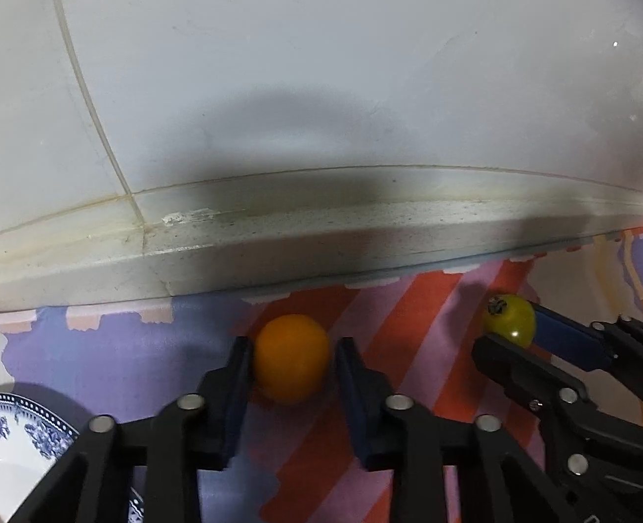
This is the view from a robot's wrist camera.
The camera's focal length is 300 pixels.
[request] Say whether the surface at <383, 423> is located less than 7 in from the camera that shot this.
[reply] yes
[request] Work out how far the surface at <507, 240> is from the camera's viewpoint.
[reply] ~6.0 in
[request] Depth to the surface at <355, 424>, please.
[reply] ~3.2 in
[request] What depth would a depth sensor at the camera report for the surface at <375, 425>?
[reply] ~2.9 in
[request] Looking at this photo, what's the depth of the surface at <295, 372>?
[reply] ~4.0 in
